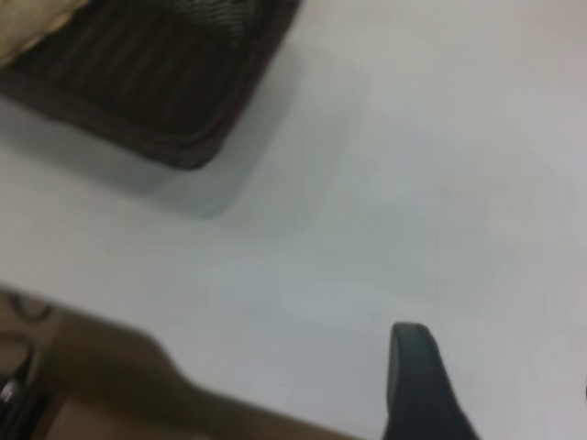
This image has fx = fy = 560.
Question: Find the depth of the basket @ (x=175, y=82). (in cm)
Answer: 49.6

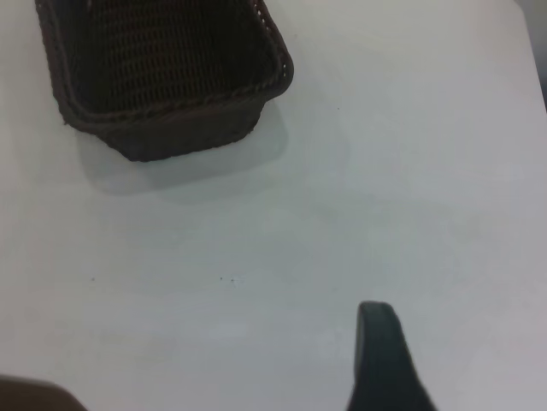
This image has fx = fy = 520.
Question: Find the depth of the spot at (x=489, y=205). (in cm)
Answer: 51.9

